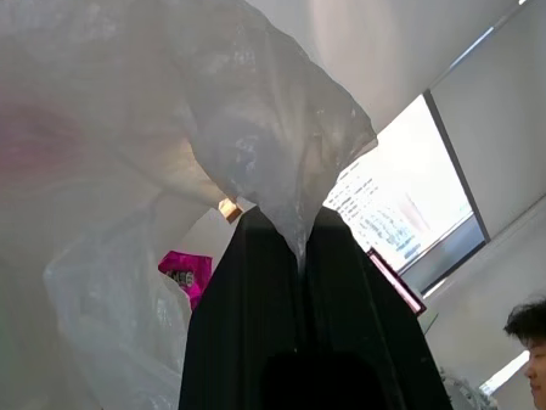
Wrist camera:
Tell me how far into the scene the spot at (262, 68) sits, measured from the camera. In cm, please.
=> About 9.7 cm.
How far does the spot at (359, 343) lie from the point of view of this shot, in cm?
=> About 6.3 cm.
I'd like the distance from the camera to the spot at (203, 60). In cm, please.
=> About 10.2 cm.
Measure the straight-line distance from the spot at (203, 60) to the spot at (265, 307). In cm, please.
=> About 5.9 cm.
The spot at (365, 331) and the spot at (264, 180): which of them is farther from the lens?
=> The spot at (264, 180).
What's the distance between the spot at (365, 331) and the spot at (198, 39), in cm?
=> About 7.1 cm.
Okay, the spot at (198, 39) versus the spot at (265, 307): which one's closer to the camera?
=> The spot at (265, 307).
